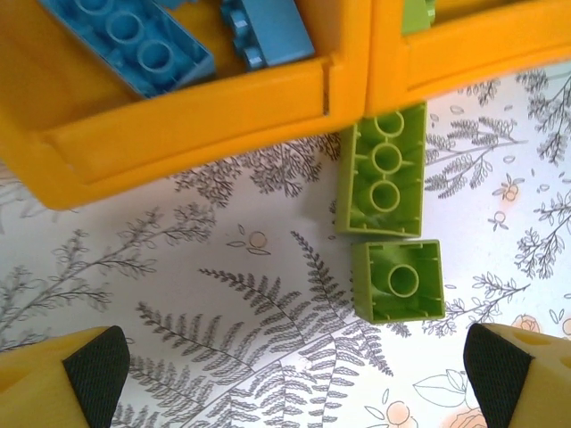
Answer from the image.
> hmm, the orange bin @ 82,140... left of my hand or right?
Left
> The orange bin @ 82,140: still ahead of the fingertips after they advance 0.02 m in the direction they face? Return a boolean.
True
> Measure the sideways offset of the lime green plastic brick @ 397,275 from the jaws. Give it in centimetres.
4.4 cm to the right
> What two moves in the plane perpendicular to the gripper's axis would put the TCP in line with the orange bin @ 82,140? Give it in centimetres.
6.4 cm to the left and 4.6 cm up
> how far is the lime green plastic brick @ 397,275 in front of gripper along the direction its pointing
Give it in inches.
Approx. 2.1 in
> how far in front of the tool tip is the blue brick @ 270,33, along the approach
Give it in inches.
Approx. 3.1 in
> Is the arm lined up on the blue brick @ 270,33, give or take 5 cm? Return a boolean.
False
